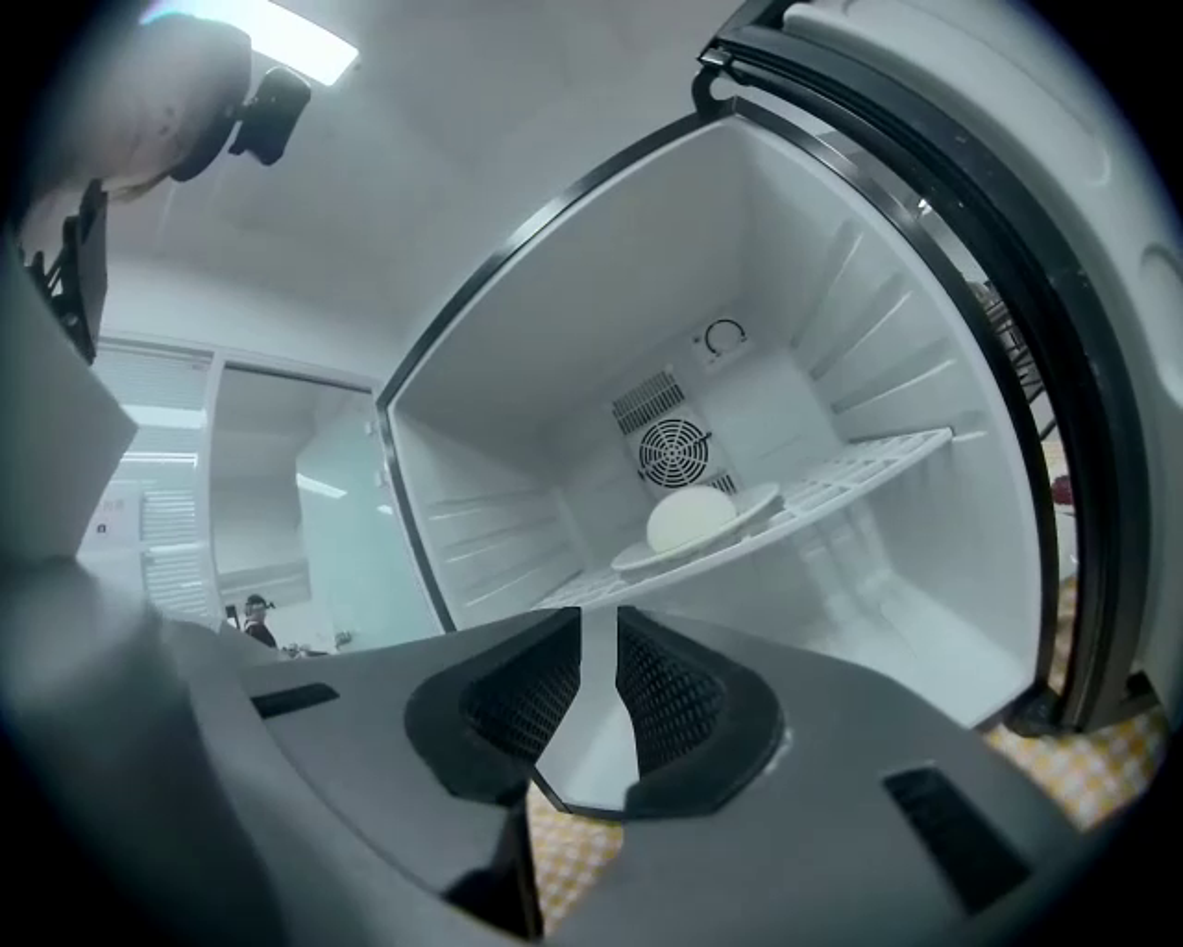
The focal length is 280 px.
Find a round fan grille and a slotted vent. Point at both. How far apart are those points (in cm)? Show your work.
Round fan grille: at (675, 452), depth ≈ 31.7 cm
Slotted vent: at (658, 393), depth ≈ 33.3 cm
Offset across the image ≈ 7.6 cm
Depth offset = 33.3 - 31.7 = 1.6 cm
Total distance = √(offset across the image² + depth offset²) = √(7.6² + 1.6²) = 7.8 cm
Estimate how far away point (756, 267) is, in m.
0.21
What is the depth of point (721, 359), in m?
0.30
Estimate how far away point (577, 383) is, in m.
0.35
